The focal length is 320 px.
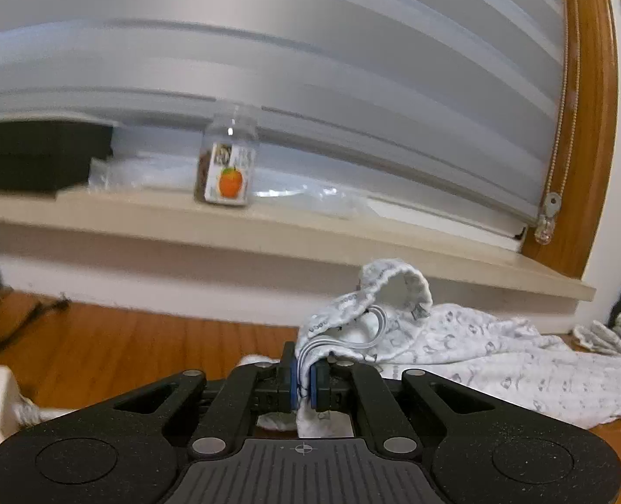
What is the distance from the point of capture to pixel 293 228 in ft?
0.804

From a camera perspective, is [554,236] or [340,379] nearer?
[340,379]

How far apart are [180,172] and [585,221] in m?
0.575

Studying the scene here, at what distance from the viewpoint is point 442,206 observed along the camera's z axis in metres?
0.420

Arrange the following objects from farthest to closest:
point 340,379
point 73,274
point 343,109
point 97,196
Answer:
point 343,109 > point 73,274 > point 97,196 > point 340,379

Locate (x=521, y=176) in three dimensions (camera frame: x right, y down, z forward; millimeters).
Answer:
(325, -119, 422)

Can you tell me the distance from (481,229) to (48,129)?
1.778 feet

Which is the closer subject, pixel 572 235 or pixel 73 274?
pixel 73 274

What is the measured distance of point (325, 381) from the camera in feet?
0.325

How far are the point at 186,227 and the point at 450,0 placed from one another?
1.407 feet

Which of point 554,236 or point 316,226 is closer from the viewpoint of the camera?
point 316,226

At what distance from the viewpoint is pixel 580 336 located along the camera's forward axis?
0.470 m

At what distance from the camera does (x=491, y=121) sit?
38.0 centimetres

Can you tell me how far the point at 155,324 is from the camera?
0.263 m

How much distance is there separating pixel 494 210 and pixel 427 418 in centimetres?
46.3

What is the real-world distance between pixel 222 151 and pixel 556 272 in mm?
512

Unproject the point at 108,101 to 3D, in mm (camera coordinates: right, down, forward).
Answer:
(-203, -155, 259)

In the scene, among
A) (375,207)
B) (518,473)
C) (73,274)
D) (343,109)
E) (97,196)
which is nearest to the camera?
(518,473)

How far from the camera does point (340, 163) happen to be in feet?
1.160

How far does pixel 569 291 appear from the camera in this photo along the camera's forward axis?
1.289 ft

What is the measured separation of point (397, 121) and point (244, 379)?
34.2 centimetres

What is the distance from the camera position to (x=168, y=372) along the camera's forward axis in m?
0.211

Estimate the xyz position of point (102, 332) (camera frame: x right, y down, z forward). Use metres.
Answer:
(-0.172, 0.066, 0.226)
